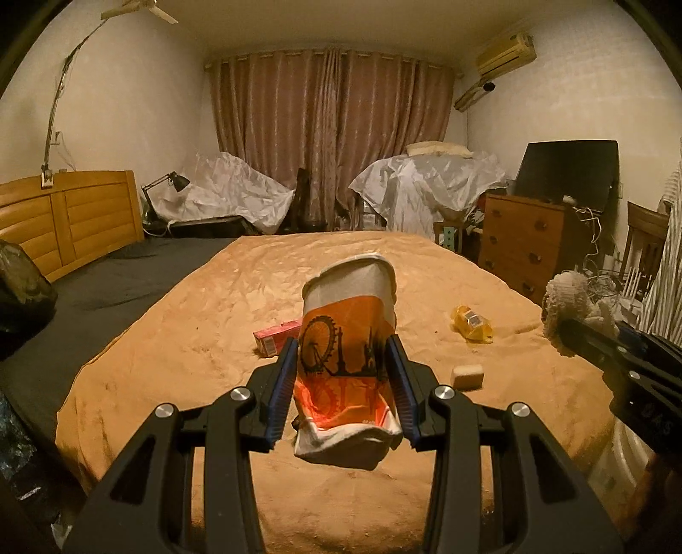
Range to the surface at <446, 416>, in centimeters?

7 cm

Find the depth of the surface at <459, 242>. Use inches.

80 in

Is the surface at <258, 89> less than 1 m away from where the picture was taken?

no

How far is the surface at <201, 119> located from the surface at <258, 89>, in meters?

0.71 m

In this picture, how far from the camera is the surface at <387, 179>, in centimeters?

217 cm

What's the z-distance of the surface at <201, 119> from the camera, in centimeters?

214 cm

